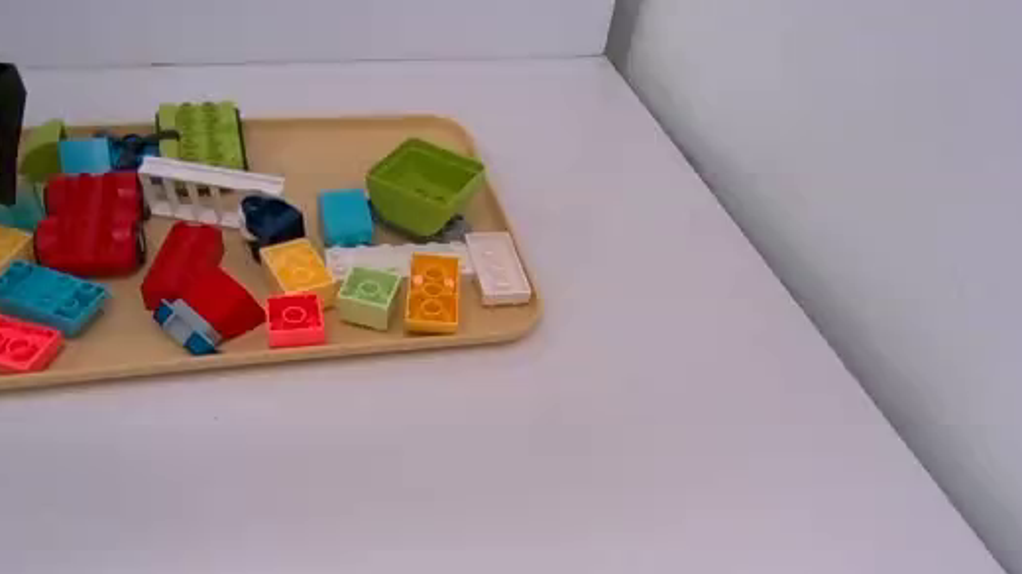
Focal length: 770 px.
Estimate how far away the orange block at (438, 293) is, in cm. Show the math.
Physical size ≈ 3.2 cm
Edges: (407, 293), (458, 293)
Apparent size = 458 - 407 = 51 px
Depth = focal length · physical size / apparent size = 770 · 3.2 / 51 = 48.3 cm
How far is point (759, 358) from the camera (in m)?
0.506
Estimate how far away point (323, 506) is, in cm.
39.3
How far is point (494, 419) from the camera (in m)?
0.445
